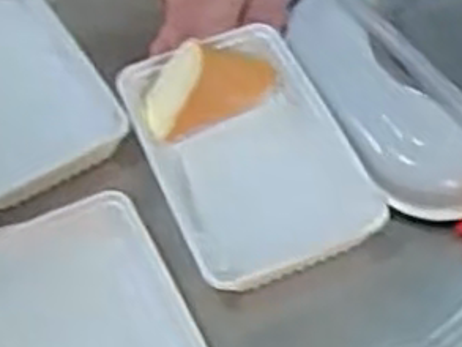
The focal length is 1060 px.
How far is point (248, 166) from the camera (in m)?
0.719
